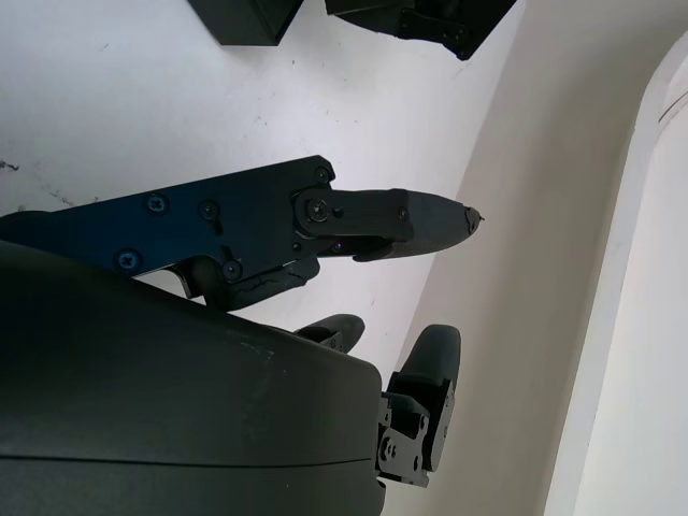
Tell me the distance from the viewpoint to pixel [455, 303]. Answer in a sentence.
That's 65.6 cm.

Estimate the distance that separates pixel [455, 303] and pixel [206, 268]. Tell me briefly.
About 60.9 cm.

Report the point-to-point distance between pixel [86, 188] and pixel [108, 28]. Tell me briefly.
About 6.8 cm apart.

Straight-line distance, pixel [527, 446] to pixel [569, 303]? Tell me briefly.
Around 21.9 cm, point to point.

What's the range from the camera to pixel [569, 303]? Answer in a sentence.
Pixel [569, 303] sits about 63.8 cm away.

